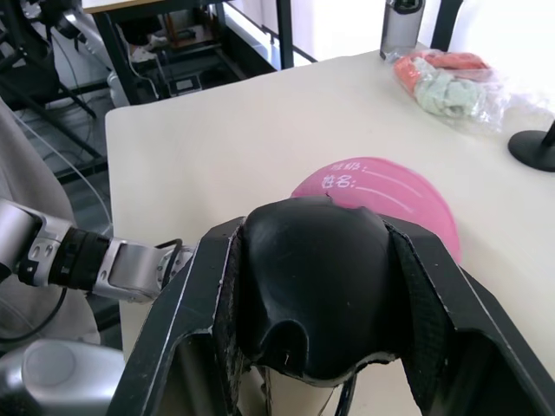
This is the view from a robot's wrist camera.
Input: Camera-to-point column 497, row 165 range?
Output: I'd say 54.9 centimetres.
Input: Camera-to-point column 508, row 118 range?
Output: I'd say 62.6 centimetres.
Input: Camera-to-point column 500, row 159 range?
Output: I'd say 55.8 centimetres.
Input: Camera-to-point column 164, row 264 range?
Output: I'd say 35.0 centimetres.
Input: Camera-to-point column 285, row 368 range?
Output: I'd say 6.5 centimetres.
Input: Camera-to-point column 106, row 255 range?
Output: I'd say 33.6 centimetres.
